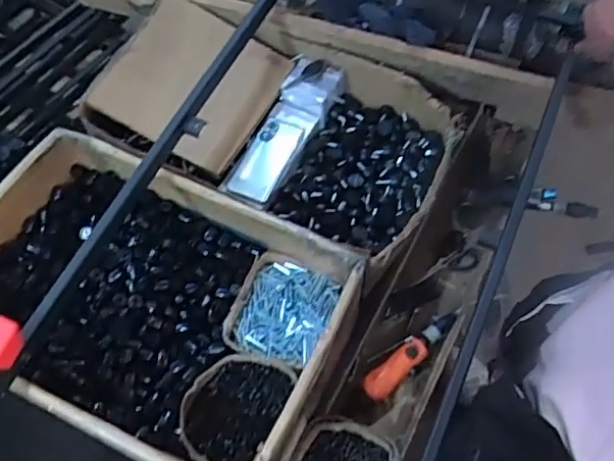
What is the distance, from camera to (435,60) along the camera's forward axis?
948 mm

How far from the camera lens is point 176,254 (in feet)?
3.053

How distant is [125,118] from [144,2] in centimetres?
22.1

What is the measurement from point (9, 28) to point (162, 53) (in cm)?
146.7

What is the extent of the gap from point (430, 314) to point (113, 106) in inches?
27.29

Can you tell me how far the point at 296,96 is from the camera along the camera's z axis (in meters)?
1.035

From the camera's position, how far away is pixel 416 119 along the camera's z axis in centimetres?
102.0

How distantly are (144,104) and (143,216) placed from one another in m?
0.346

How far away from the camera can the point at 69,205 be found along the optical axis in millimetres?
975

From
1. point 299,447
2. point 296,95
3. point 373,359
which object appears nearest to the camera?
point 299,447

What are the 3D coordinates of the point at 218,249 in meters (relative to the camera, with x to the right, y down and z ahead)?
(-0.136, 0.029, 0.940)

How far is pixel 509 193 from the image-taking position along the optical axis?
107.4 centimetres

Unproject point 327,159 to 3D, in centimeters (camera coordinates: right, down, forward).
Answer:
(3.5, -12.0, 103.3)

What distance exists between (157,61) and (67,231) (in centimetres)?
37.7

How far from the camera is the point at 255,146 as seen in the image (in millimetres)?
999

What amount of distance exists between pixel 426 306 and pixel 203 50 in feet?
2.088

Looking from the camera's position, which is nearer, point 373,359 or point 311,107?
point 373,359

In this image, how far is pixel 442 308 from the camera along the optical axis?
38.78 inches

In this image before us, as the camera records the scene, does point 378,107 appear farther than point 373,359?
Yes

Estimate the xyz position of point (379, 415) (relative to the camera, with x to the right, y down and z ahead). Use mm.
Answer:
(110, 279, 921)

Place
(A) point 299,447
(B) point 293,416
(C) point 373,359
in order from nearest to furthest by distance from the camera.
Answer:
(B) point 293,416
(A) point 299,447
(C) point 373,359

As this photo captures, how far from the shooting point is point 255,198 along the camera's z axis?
96.8cm
